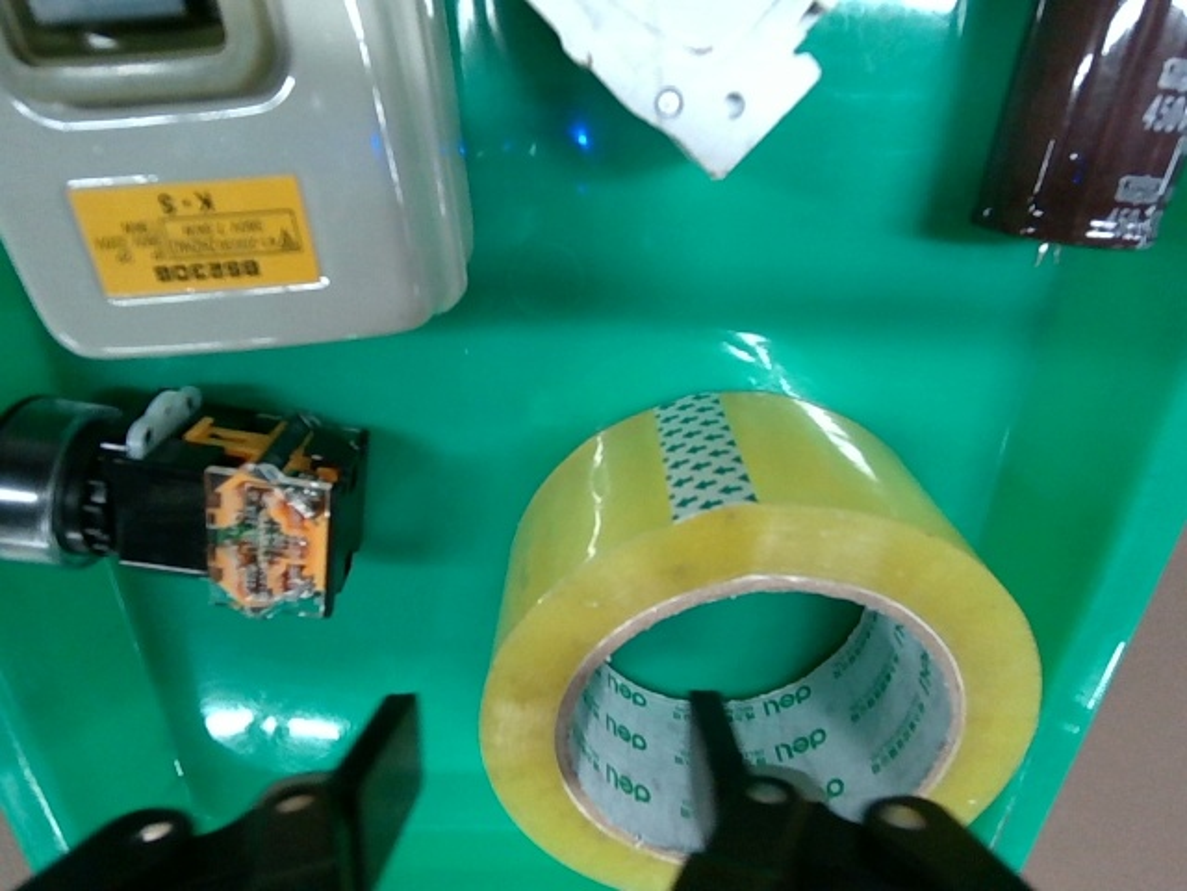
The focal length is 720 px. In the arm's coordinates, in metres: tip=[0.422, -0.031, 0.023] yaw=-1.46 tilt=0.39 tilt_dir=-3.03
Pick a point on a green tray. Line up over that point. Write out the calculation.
Green tray: at (826, 277)
Spot straight below the gripper: (554, 725)
Offset right in the image ~ 0.060 m
Offset up in the image ~ 0.094 m
Image right, in the arm's axes = (cos(yaw), sin(yaw)) = (cos(-1.46), sin(-1.46)) = (0.111, -0.994)
Image up, in the arm's axes = (-sin(yaw), cos(yaw)) = (0.994, 0.111)
Move = offset right * image right + offset up * image up = 0.060 * (0.111, -0.994) + 0.094 * (0.994, 0.111) = (0.100, -0.049) m
Goal = tip + move = (0.422, -0.031) + (0.100, -0.049) = (0.522, -0.080) m
Length of the move = sqrt(0.100**2 + (-0.049)**2) = 0.111 m
Lined up before the move (within 0.02 m)? 0.111 >= 0.02, so no
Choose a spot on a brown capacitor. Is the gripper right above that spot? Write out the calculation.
Brown capacitor: at (1089, 147)
Spot straight below the gripper: (554, 725)
Offset right in the image ~ 0.092 m
Offset up in the image ~ 0.120 m
Image right, in the arm's axes = (cos(yaw), sin(yaw)) = (cos(-1.46), sin(-1.46)) = (0.111, -0.994)
Image up, in the arm's axes = (-sin(yaw), cos(yaw)) = (0.994, 0.111)
Move = offset right * image right + offset up * image up = 0.092 * (0.111, -0.994) + 0.120 * (0.994, 0.111) = (0.129, -0.078) m
Goal = tip + move = (0.422, -0.031) + (0.129, -0.078) = (0.551, -0.109) m
Length of the move = sqrt(0.129**2 + (-0.078)**2) = 0.151 m
Lined up (within 0.02 m)? 0.151 >= 0.02, so no
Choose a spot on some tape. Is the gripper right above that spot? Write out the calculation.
Tape: at (718, 496)
Spot straight below the gripper: (554, 725)
Offset right in the image ~ 0.032 m
Offset up in the image ~ 0.066 m
Image right, in the arm's axes = (cos(yaw), sin(yaw)) = (cos(-1.46), sin(-1.46)) = (0.111, -0.994)
Image up, in the arm's axes = (-sin(yaw), cos(yaw)) = (0.994, 0.111)
Move = offset right * image right + offset up * image up = 0.032 * (0.111, -0.994) + 0.066 * (0.994, 0.111) = (0.069, -0.024) m
Goal = tip + move = (0.422, -0.031) + (0.069, -0.024) = (0.491, -0.055) m
Length of the move = sqrt(0.069**2 + (-0.024)**2) = 0.073 m
Lined up (within 0.02 m)? 0.073 >= 0.02, so no
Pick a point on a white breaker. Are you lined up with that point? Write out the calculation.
White breaker: at (232, 175)
Spot straight below the gripper: (554, 725)
Offset right in the image ~ -0.035 m
Offset up in the image ~ 0.122 m
Image right, in the arm's axes = (cos(yaw), sin(yaw)) = (cos(-1.46), sin(-1.46)) = (0.111, -0.994)
Image up, in the arm's axes = (-sin(yaw), cos(yaw)) = (0.994, 0.111)
Move = offset right * image right + offset up * image up = -0.035 * (0.111, -0.994) + 0.122 * (0.994, 0.111) = (0.117, 0.048) m
Goal = tip + move = (0.422, -0.031) + (0.117, 0.048) = (0.539, 0.017) m
Length of the move = sqrt(0.117**2 + 0.048**2) = 0.126 m
Lined up (within 0.02 m)? 0.126 >= 0.02, so no
